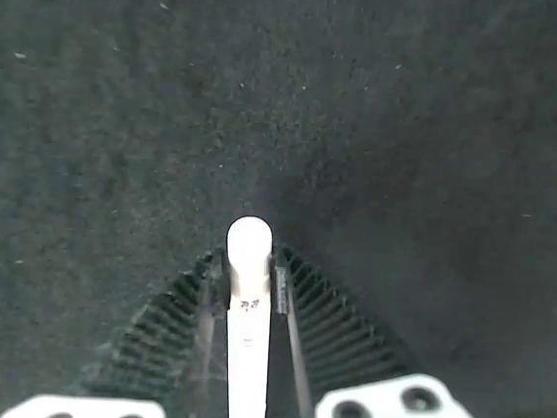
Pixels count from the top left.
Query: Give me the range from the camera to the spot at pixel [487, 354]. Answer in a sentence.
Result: In this image, the depth of the spot at pixel [487, 354] is roughly 165 millimetres.
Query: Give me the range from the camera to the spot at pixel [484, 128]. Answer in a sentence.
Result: In this image, the depth of the spot at pixel [484, 128] is roughly 133 millimetres.
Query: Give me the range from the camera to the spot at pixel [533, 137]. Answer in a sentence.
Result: In this image, the depth of the spot at pixel [533, 137] is roughly 135 millimetres.
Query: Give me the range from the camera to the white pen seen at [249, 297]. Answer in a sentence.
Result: In this image, the depth of the white pen seen at [249, 297] is roughly 130 millimetres.
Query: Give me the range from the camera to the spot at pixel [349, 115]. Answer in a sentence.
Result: In this image, the depth of the spot at pixel [349, 115] is roughly 129 millimetres.
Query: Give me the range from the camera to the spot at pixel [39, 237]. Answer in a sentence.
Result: In this image, the depth of the spot at pixel [39, 237] is roughly 138 millimetres.
